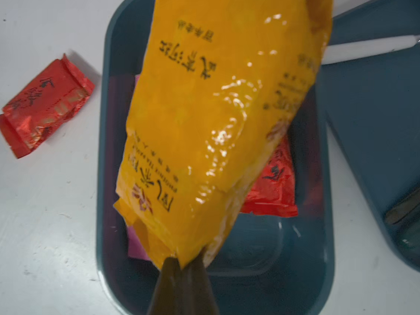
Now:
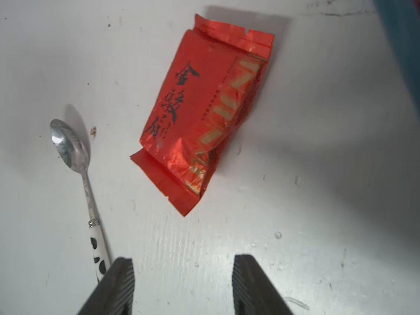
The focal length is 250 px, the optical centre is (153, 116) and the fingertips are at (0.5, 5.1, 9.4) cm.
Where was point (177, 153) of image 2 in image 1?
[25, 123]
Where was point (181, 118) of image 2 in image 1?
[34, 105]
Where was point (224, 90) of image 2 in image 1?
[63, 100]
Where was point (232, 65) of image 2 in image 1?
[71, 90]
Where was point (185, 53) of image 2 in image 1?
[50, 71]
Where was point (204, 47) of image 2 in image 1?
[61, 73]
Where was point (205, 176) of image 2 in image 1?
[38, 140]
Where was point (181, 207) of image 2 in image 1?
[17, 153]
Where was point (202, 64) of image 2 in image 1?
[57, 82]
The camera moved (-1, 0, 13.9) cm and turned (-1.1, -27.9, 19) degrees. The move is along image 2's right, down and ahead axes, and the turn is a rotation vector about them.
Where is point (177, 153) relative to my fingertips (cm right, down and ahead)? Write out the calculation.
Same point in image 1: (25, 123)
Lens distortion: small, but non-square pixels can throw off triangulation
Depth by eye ≈ 13.7 cm
Right of the camera = (x - centre x) · depth / focal length = (177 - 153) · 13.7 / 250 = 1.3 cm
Down from the camera = (y - centre y) · depth / focal length = (153 - 116) · 13.7 / 250 = 2.0 cm
From the fingertips = (right, down, depth) - fingertips = (1.3, 2.0, 13.7) - (0.5, 5.1, 9.4) = (0.8, -3.1, 4.3) cm
Between the fingers? no
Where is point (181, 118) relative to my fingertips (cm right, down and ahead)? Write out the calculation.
Same point in image 1: (34, 105)
Lens distortion: small, but non-square pixels can throw off triangulation
Depth by eye ≈ 13.7 cm
Right of the camera = (x - centre x) · depth / focal length = (181 - 153) · 13.7 / 250 = 1.5 cm
Down from the camera = (y - centre y) · depth / focal length = (118 - 116) · 13.7 / 250 = 0.1 cm
From the fingertips = (right, down, depth) - fingertips = (1.5, 0.1, 13.7) - (0.5, 5.1, 9.4) = (1.0, -5.0, 4.3) cm
Between the fingers? no
